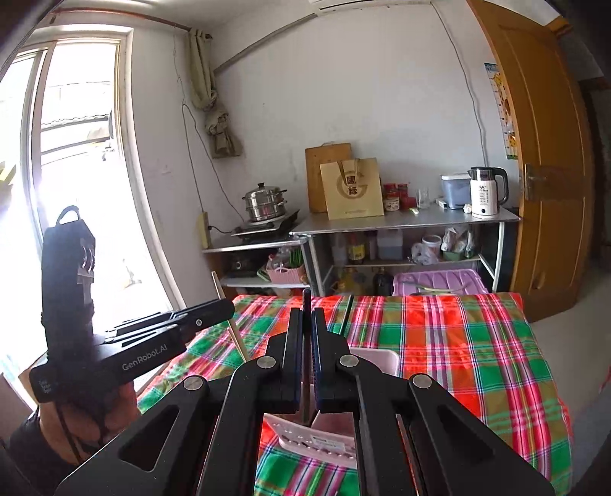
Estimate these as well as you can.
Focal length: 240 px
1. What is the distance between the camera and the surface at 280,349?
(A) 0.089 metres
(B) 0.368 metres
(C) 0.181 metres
A
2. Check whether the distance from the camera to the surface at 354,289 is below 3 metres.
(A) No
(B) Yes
B
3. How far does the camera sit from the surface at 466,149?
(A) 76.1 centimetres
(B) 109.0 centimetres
B
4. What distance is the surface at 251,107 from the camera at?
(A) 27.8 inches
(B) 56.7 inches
B
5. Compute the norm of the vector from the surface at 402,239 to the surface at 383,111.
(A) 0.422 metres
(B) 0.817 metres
B
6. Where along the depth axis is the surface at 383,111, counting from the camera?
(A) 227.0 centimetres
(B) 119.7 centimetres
B
